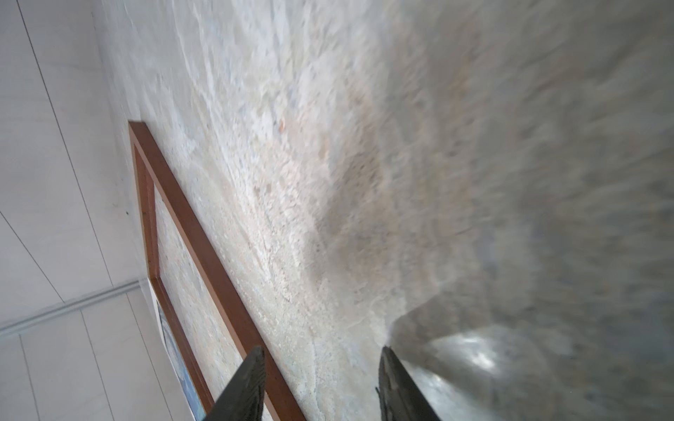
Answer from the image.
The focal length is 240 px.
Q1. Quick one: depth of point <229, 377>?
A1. The camera sees point <229, 377> at a depth of 29.3 cm.

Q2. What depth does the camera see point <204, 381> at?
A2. The camera is separated from point <204, 381> by 42.0 cm.

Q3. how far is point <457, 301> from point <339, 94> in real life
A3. Straight-line distance, point <339, 94> to point <457, 301>: 7.8 cm.

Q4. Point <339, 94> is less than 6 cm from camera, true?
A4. No.

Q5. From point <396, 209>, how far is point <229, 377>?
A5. Point <396, 209> and point <229, 377> sit about 31.2 cm from each other.

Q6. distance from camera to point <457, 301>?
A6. Point <457, 301> sits 7.5 cm from the camera.

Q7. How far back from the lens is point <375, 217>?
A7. The photo places point <375, 217> at a depth of 8.9 cm.

